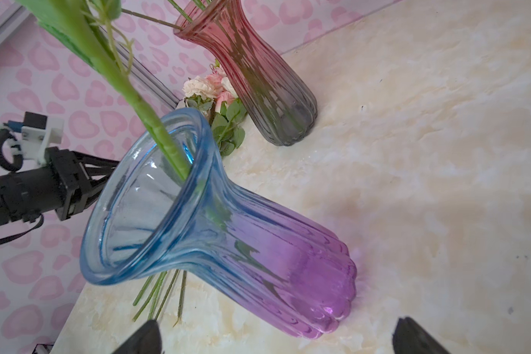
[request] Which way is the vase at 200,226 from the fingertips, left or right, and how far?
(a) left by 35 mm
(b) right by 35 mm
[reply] a
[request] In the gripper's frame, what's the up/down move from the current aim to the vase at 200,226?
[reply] up by 15 mm
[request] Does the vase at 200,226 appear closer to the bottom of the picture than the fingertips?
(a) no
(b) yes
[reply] a
